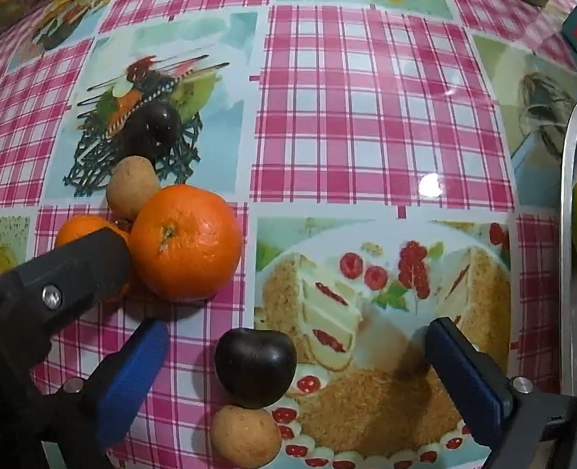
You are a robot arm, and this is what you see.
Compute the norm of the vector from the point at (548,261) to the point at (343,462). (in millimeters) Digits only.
135
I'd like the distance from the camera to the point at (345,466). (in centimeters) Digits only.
9.8
